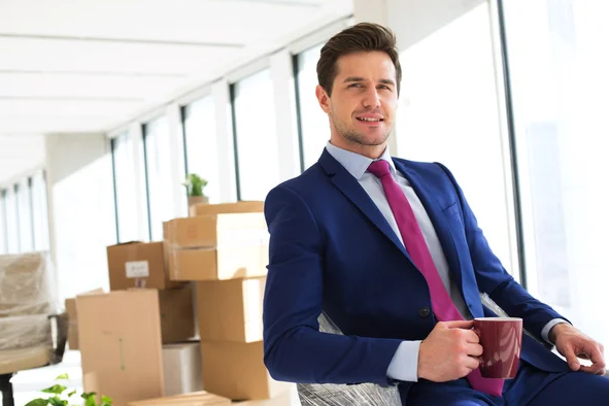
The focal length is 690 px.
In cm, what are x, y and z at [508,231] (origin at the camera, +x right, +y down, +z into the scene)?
(106, 15, 360)

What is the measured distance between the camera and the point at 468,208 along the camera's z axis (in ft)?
4.63

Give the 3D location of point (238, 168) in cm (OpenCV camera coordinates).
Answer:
(-62, -32, 650)

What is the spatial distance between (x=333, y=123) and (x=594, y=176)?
208 cm

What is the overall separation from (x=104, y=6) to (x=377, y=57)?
11.2ft

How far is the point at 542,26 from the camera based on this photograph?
3310mm

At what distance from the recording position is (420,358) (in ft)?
3.39

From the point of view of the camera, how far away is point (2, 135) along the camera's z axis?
8.78 metres

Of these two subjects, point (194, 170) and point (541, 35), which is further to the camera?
point (194, 170)

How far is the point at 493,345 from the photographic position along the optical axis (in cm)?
100

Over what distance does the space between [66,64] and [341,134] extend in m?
4.85

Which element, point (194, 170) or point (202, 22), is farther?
point (194, 170)

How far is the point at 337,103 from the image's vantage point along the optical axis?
4.31 ft

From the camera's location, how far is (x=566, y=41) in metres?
3.13

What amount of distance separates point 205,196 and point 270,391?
2.09m

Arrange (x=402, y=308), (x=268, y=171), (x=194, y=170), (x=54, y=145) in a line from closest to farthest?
(x=402, y=308)
(x=268, y=171)
(x=194, y=170)
(x=54, y=145)

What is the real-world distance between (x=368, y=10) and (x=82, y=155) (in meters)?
6.27

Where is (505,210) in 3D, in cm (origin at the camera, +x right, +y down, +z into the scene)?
(105, 4, 362)

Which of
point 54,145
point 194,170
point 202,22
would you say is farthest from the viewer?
point 54,145

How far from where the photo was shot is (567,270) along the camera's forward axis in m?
3.24

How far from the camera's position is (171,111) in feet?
24.8

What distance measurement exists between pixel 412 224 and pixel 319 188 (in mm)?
186

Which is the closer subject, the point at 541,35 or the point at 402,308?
the point at 402,308
